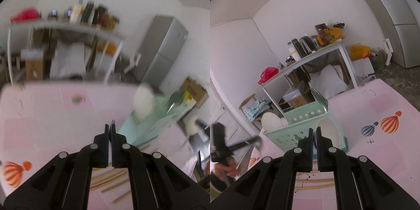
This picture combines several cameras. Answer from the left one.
camera range to the surface at (x=72, y=35):
4 feet.
range the surface at (x=72, y=35) to the mint green basket at (x=152, y=116):
6 feet.
depth order the mint green basket at (x=152, y=116) vs the pink tablecloth at (x=45, y=121) - farther:
The pink tablecloth.
